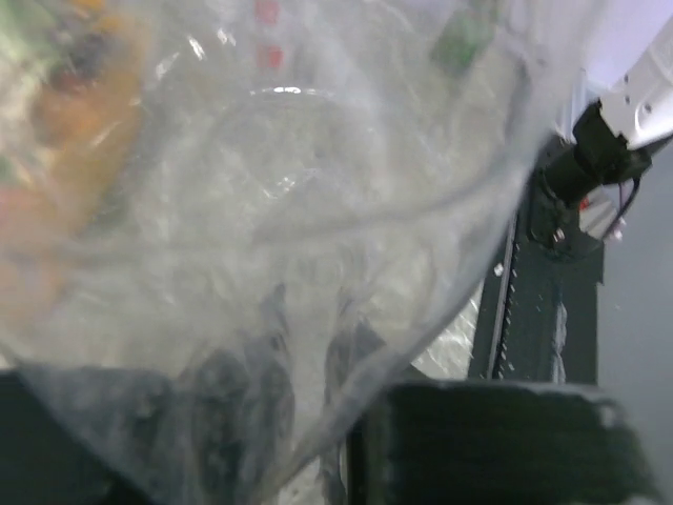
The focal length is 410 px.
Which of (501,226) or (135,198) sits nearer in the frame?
(135,198)

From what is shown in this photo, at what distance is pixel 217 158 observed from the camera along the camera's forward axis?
0.421 metres

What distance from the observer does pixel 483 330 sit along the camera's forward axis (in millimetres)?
440

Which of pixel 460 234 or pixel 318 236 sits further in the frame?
pixel 460 234

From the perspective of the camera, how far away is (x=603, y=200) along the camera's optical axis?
56.5cm

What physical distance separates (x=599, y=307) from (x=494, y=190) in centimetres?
19.0

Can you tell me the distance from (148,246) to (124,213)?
40 mm

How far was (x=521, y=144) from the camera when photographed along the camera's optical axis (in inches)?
23.14

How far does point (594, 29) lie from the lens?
642mm

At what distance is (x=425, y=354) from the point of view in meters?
0.410

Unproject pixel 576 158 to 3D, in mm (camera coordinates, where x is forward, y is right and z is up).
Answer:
(495, 293, 118)

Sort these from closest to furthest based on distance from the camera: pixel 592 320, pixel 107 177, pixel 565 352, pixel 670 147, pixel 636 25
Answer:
pixel 107 177 → pixel 565 352 → pixel 592 320 → pixel 636 25 → pixel 670 147

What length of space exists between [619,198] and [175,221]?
0.589 meters

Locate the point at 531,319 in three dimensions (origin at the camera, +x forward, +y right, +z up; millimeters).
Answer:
(461, 221, -72)

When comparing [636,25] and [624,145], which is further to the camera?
[636,25]

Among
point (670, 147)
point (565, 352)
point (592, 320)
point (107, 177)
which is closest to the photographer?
point (107, 177)

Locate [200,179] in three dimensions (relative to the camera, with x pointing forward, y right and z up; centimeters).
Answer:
(41.0, -13.4, 7.6)

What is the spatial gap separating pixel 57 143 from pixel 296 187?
8.66 inches

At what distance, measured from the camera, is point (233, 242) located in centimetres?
39.9

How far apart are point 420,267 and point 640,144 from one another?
259 mm

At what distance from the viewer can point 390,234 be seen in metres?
0.467

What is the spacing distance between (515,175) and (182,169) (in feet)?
1.383

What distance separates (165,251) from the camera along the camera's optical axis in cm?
37.7
